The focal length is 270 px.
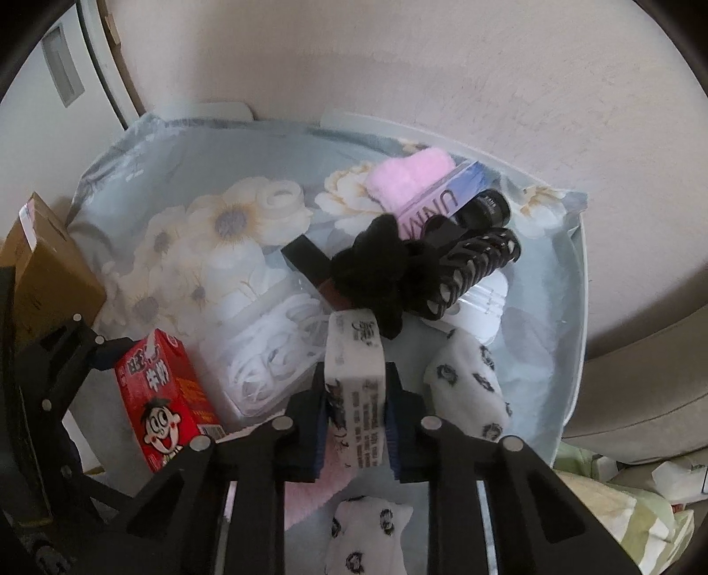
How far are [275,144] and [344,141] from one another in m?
0.081

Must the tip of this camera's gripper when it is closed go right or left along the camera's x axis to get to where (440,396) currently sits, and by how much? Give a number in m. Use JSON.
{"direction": "right", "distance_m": 0.048}

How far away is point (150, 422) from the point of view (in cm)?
11.0

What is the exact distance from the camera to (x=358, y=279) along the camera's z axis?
0.470 feet

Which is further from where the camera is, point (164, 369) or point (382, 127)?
point (382, 127)

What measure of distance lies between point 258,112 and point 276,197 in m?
0.139

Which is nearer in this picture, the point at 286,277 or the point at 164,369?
the point at 164,369

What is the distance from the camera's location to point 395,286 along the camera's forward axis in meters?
0.148

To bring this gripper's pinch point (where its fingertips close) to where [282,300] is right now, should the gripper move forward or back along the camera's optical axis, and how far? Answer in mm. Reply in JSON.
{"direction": "forward", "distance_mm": 56}

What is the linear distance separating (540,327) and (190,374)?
0.238m

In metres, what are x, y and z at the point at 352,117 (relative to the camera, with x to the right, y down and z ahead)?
(0.000, -0.170, 0.217)

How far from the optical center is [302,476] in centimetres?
6.5

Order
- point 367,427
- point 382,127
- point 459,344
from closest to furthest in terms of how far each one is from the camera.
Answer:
point 367,427 → point 459,344 → point 382,127

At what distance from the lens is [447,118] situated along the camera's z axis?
0.583 feet

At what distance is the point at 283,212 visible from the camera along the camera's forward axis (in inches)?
8.58

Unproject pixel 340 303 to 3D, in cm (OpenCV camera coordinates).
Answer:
(-0.7, 0.3, 15.7)

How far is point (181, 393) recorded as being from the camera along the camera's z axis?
0.117 metres

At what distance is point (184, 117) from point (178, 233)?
254mm

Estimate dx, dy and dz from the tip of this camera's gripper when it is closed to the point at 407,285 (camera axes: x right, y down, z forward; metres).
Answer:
(0.029, -0.043, 0.022)

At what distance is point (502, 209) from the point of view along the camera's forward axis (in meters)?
0.181

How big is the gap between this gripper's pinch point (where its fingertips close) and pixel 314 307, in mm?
64

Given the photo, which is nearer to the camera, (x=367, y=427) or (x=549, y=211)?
(x=367, y=427)

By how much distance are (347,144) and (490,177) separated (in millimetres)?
142

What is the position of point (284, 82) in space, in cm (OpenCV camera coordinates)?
(-6.9, -21.7, 20.5)

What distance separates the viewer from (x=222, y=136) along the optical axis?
28.2 centimetres

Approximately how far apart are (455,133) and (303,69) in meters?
0.152

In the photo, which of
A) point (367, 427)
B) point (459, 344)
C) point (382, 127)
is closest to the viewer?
point (367, 427)
